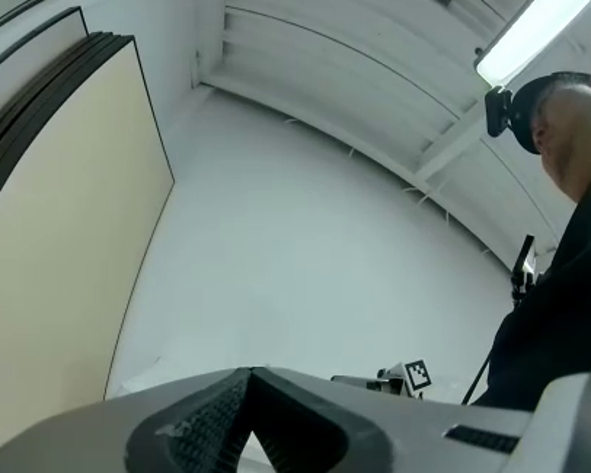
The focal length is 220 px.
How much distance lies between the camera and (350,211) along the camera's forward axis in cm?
166.1

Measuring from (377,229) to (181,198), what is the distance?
1411 millimetres

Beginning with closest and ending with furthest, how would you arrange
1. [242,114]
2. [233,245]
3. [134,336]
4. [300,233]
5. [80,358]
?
[80,358] < [134,336] < [233,245] < [300,233] < [242,114]

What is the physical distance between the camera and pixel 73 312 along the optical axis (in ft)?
1.630

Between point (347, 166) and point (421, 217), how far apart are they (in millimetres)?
801

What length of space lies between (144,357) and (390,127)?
234.6 cm

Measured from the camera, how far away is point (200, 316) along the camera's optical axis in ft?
3.451

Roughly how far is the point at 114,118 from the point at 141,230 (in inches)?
23.36

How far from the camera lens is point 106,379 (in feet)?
2.358

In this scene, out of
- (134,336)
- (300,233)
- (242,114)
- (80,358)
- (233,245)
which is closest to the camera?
(80,358)

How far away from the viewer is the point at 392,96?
1.529 m

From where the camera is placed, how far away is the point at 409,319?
1.500m

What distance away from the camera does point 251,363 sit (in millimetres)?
1048

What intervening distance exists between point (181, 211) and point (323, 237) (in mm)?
935

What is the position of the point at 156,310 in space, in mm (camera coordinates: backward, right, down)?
(-979, -732, 391)

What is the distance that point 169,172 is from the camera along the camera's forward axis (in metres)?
1.178

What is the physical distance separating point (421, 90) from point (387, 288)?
4.645ft

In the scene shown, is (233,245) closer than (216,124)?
Yes

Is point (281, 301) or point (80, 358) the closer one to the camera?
point (80, 358)

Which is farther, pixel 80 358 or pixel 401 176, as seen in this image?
pixel 401 176

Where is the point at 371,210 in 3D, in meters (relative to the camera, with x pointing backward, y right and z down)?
(-1.745, 0.596, -0.208)

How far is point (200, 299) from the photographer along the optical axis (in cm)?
108.8

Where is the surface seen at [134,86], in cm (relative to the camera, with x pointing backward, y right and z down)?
(-62.1, -56.5, -59.5)
